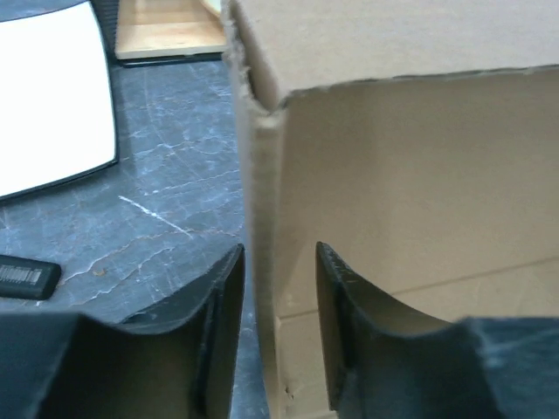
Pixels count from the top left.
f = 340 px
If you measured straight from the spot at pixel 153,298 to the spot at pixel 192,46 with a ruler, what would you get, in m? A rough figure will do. 0.24
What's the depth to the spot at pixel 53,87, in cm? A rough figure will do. 28
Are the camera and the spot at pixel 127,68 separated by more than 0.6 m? No
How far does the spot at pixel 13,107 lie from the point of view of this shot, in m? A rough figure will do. 0.27
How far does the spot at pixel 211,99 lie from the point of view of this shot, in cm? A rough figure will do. 31
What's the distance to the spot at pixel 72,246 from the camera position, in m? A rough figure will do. 0.23
